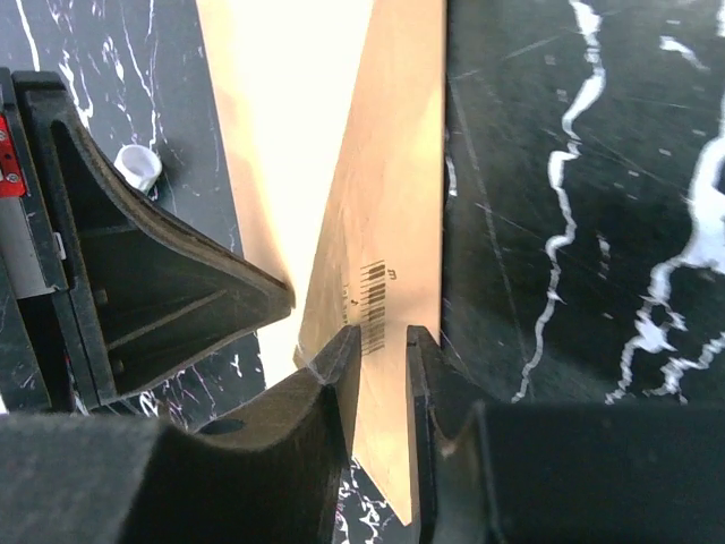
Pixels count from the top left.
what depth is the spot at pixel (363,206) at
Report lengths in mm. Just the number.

144

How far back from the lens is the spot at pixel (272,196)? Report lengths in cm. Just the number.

20.9

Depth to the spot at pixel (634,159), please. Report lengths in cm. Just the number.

11.6

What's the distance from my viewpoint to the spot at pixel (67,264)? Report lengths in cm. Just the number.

14.6

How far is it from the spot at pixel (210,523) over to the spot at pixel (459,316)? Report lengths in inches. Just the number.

5.2

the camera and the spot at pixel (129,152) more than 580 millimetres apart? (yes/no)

No

